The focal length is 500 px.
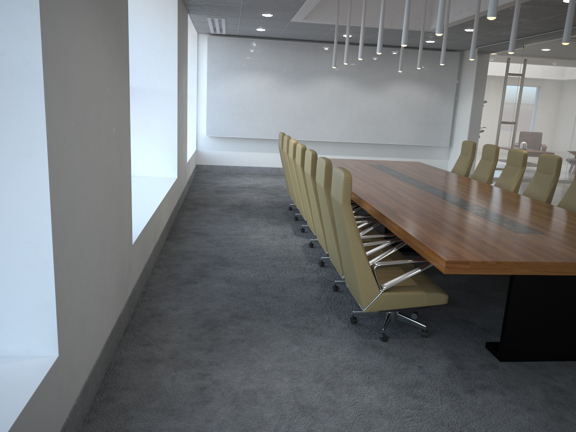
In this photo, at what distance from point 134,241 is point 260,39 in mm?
9270

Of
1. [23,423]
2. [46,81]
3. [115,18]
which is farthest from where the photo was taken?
[115,18]

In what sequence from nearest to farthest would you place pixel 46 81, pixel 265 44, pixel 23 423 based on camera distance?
pixel 23 423 < pixel 46 81 < pixel 265 44

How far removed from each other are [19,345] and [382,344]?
2718 millimetres

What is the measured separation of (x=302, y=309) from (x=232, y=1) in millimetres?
5731

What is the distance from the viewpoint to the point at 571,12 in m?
4.92

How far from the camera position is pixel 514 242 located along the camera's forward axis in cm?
408

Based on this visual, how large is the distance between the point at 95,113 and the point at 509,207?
14.6ft

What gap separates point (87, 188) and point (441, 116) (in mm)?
12095

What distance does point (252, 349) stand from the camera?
3934mm

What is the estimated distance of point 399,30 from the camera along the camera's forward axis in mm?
10402

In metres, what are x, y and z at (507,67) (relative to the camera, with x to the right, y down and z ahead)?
(4.74, -3.20, 10.77)

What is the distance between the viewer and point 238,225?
784 centimetres

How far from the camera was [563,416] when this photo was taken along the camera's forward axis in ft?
10.7

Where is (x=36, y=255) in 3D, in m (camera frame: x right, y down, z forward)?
(-1.21, 0.19, 2.40)

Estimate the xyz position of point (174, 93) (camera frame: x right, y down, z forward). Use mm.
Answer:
(-1831, -1976, 8021)

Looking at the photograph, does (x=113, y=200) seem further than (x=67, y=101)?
Yes

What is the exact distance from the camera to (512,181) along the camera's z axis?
24.8 ft

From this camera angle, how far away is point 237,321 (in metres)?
4.42

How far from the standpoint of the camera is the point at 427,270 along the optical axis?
6093 millimetres

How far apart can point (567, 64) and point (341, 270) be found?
281 inches

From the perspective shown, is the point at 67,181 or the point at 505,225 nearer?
the point at 67,181
